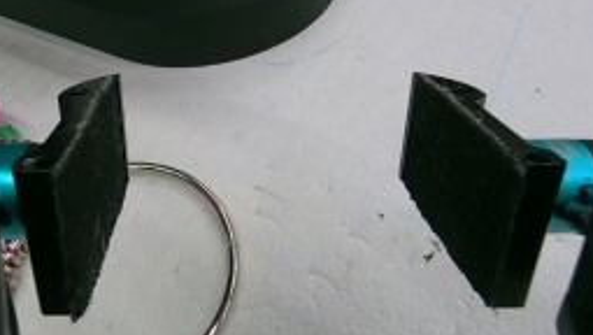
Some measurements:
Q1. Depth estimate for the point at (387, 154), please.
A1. ~0.197 m

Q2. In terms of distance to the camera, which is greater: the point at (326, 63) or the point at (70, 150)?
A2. the point at (326, 63)

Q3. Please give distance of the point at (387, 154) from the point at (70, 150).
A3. ~0.140 m

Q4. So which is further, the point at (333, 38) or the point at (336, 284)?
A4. the point at (333, 38)

